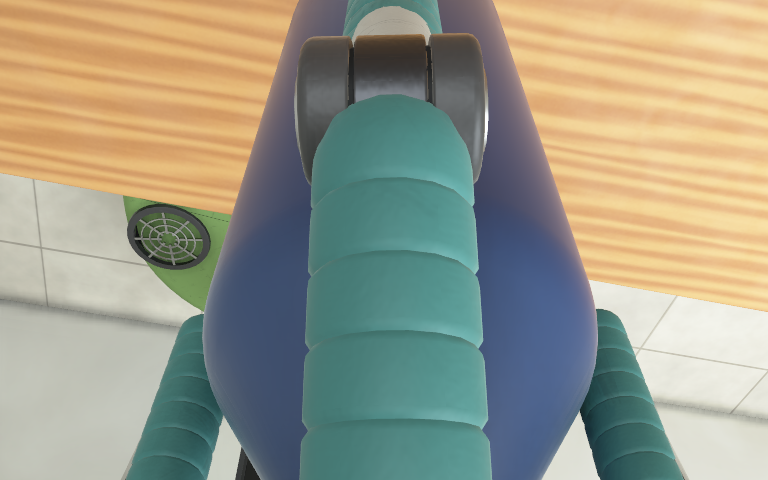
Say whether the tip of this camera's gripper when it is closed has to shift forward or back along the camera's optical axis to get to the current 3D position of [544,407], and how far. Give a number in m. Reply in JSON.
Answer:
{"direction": "back", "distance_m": 0.026}

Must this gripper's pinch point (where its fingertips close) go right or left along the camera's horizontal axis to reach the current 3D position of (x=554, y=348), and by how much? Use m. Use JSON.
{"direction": "right", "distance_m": 0.025}

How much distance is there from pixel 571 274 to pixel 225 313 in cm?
5.9

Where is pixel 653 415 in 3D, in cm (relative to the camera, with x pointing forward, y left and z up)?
(12.6, -5.0, -3.2)

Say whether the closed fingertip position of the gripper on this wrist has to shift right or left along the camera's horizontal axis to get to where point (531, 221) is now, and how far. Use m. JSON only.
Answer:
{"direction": "right", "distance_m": 0.022}

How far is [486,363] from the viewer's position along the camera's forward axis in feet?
0.33

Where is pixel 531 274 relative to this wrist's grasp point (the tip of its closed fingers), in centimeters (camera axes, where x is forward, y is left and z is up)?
(-2.5, -2.1, -0.1)

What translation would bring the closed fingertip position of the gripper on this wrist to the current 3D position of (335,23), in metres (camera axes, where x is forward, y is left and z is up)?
(0.041, 0.015, 0.060)

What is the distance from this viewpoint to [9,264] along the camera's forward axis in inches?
58.99

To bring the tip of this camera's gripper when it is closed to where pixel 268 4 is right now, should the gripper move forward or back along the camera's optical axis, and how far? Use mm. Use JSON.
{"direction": "forward", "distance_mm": 282}

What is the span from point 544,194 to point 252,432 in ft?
0.22

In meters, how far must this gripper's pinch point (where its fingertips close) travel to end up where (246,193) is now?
0.03

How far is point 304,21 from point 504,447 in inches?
5.44

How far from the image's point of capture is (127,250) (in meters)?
1.47

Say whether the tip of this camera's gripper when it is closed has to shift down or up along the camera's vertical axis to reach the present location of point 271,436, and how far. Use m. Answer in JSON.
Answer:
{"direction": "down", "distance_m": 0.026}

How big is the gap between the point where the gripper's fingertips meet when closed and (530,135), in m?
0.04

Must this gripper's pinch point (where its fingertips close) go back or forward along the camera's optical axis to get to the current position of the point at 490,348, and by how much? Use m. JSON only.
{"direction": "back", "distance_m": 0.031}

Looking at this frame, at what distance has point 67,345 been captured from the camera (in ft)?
4.95

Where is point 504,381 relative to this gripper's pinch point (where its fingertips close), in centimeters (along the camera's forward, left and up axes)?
(-3.1, -1.5, -1.7)

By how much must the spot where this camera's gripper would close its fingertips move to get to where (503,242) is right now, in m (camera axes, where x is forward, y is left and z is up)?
(-0.025, -0.016, 0.004)
